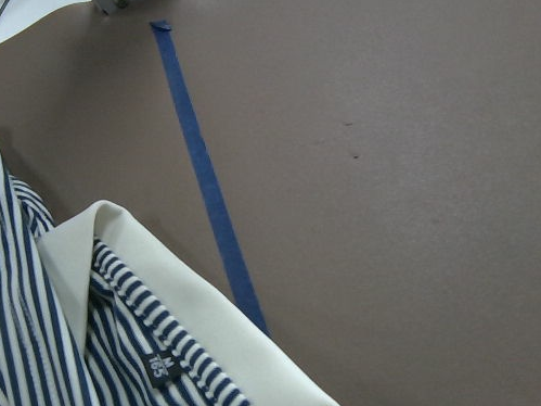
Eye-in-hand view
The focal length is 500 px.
> Camera distance of the point at (522, 9)? [cm]
Roughly 26.9 cm.
> does the point at (117, 18) exceed 17 cm in distance from the camera
(yes/no)
Yes.
> How far is the point at (513, 262) away from the point at (11, 402)? [cm]
Roughly 20.6 cm.
> camera to the point at (144, 334) distance pls
[cm]
Roughly 20.0 cm.
> What's the camera's distance to the point at (11, 402)? [cm]
Roughly 19.4 cm.
> Need depth of the point at (103, 405) from the camera. [cm]
Roughly 19.8 cm.
> How far away from the viewer does the point at (513, 262) sit? [cm]
Roughly 20.5 cm.
> Give me the range from the camera to the point at (525, 220). [cm]
Roughly 21.2 cm.
